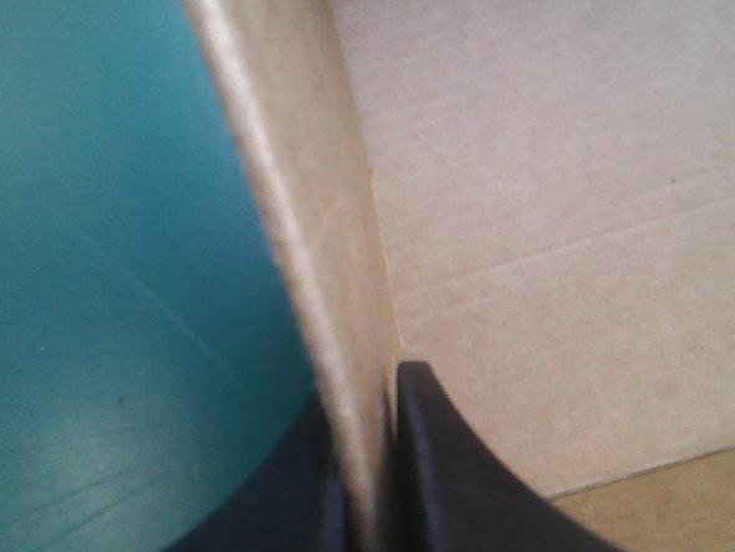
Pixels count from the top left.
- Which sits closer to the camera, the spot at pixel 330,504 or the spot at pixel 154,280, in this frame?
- the spot at pixel 330,504
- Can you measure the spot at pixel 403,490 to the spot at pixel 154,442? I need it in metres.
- 0.157 m
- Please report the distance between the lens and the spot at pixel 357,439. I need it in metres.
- 0.087 m
